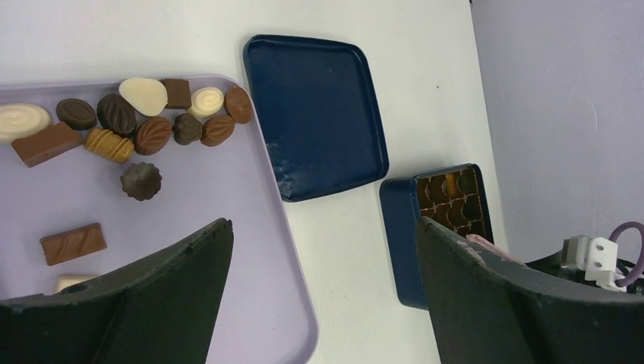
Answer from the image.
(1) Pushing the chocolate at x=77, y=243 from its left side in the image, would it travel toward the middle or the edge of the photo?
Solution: the middle
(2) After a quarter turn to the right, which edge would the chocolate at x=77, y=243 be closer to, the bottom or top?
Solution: top
